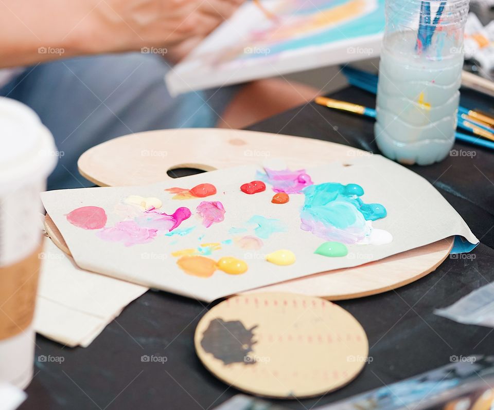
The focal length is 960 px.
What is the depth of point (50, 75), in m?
0.88
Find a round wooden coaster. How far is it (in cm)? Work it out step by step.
Pixel: (282, 345)
Edges: (194, 337), (367, 351)
Span in pixels = sqrt((367 - 194)^2 + (351 - 337)^2) = 174 px
True span: about 9.5 cm
Depth = focal length * true span / span in pixels = 960 * 9.5 / 174 = 52.4 cm
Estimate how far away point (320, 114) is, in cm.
79.3
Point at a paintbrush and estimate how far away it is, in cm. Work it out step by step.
Pixel: (345, 106)
Edges: (315, 99), (375, 113)
Span in pixels = sqrt((375 - 315)^2 + (113 - 99)^2) = 62 px
True span: about 5.2 cm
Depth = focal length * true span / span in pixels = 960 * 5.2 / 62 = 80.5 cm
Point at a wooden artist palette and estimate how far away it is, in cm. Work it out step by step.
Pixel: (249, 150)
Edges: (101, 144), (434, 267)
Span in pixels = sqrt((434 - 101)^2 + (267 - 144)^2) = 355 px
True span: about 25.9 cm
Depth = focal length * true span / span in pixels = 960 * 25.9 / 355 = 70.0 cm
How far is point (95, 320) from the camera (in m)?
0.54
